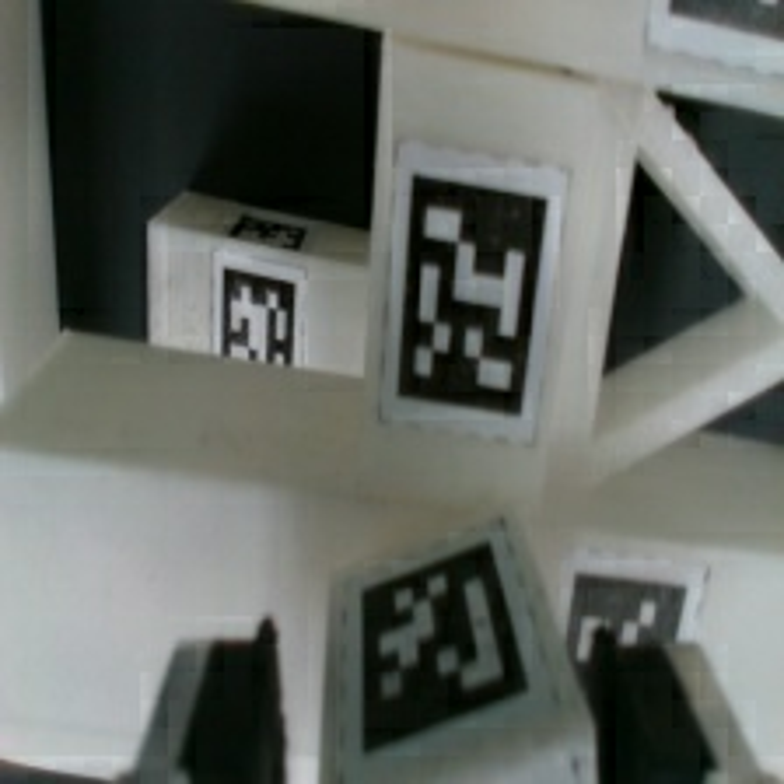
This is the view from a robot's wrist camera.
Jaw opening for the black-and-white square tag @ (474, 239) (mm)? Tell me briefly.
Looks like 24 mm.
Distance of the black-and-white square tag @ (474, 239) relative to the small tagged block @ (446, 666) (mm)? Tell me briefly.
Straight line: 36 mm.
